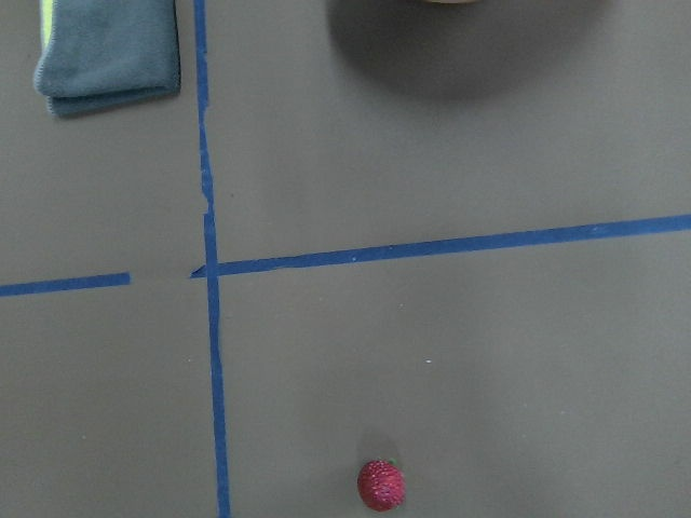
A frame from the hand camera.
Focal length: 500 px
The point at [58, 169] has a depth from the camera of 16.7 inches.
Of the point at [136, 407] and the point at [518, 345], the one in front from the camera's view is the point at [518, 345].
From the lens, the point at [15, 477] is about 16.2 inches away.
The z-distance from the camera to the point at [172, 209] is 15.7 inches.
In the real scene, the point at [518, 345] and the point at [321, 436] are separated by 6.0 inches, point to point.
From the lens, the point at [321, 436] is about 14.2 inches away.
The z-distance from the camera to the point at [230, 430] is 14.8 inches.
